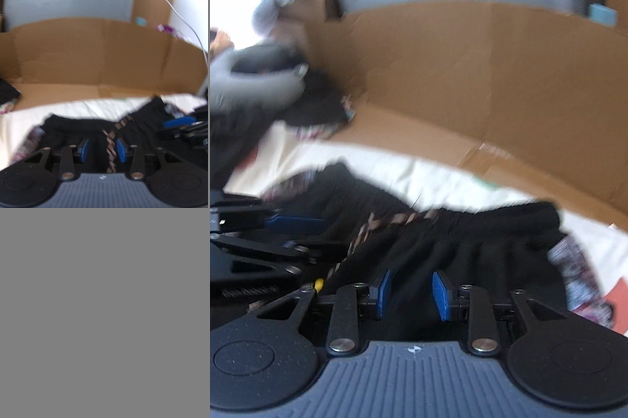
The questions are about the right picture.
d(the grey neck pillow at pixel (246, 91), the spot at pixel (505, 107)) ... 457 mm
the spot at pixel (505, 107) camera distance ... 298 mm
lens-to-grey neck pillow at pixel (246, 91) distance ... 333 mm
viewer distance to the spot at pixel (432, 89) ... 370 mm
range to the spot at pixel (609, 184) ... 239 mm
